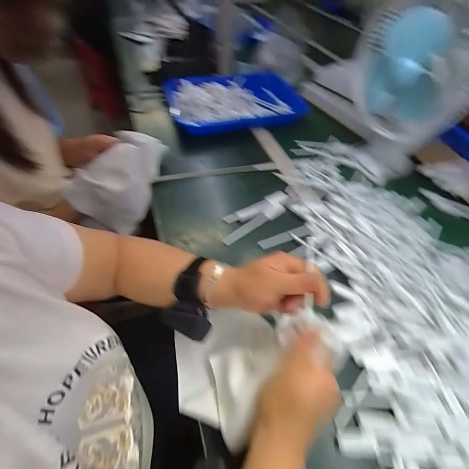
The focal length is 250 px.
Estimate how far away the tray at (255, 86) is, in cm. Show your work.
Edges: (169, 112), (304, 99)
Actual size: about 39.3 cm
Apparent size = sqrt((304 - 169)^2 + (112 - 99)^2) = 136 px
Depth = focal length * actual size / apparent size = 250 * 39.3 / 136 = 72.2 cm
